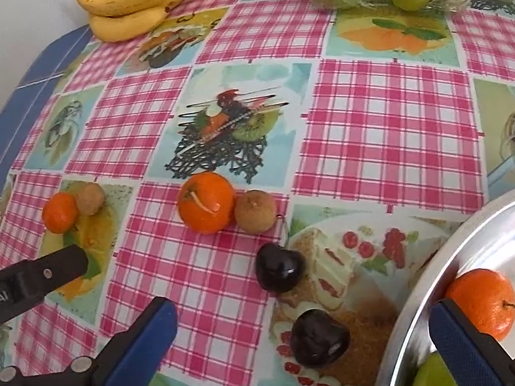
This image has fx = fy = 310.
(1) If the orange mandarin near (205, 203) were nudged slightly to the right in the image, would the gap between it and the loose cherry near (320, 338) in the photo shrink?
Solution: Yes
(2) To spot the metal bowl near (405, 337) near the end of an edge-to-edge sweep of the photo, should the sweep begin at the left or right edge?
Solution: Left
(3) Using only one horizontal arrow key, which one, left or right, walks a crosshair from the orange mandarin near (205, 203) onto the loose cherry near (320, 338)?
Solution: Right
